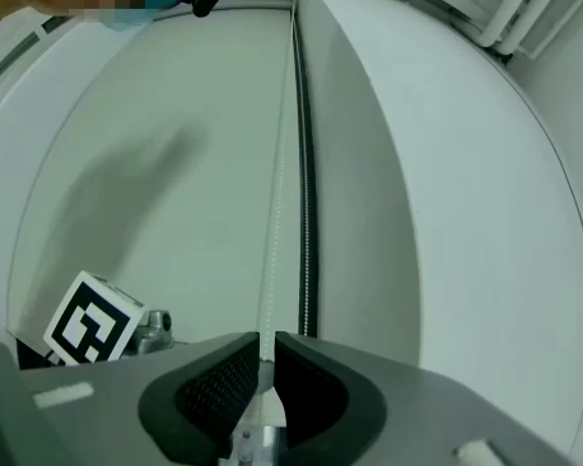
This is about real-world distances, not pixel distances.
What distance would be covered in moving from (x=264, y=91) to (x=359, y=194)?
0.403 meters

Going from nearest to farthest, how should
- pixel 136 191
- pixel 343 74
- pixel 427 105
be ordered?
pixel 427 105 → pixel 343 74 → pixel 136 191

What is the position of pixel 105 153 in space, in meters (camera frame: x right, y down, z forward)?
(-0.418, -0.190, 0.308)

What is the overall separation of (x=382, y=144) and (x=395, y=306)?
0.405 feet

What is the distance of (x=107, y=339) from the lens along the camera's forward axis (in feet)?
0.275

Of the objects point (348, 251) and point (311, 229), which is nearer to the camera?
point (348, 251)

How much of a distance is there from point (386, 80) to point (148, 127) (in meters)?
0.464

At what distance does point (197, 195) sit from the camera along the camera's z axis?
12.10 inches

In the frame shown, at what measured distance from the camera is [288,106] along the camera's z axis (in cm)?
40.4

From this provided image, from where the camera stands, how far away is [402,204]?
0.120 meters

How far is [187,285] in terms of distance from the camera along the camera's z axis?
0.261 meters

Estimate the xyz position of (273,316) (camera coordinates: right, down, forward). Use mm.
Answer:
(-26, 123, 267)

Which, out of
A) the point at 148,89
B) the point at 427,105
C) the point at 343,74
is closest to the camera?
the point at 427,105

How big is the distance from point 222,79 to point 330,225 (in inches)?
18.72

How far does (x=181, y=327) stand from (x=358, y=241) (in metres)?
0.269

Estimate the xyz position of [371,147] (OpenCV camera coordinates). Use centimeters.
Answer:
(7.3, -7.8, 16.5)

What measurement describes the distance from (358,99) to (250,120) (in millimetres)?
266

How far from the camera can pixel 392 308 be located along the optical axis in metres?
0.122

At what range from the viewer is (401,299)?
11.4 centimetres

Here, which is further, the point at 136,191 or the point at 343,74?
the point at 136,191

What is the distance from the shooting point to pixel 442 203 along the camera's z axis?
113 millimetres

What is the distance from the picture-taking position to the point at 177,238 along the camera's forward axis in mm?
280

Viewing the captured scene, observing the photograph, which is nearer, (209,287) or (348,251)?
(348,251)
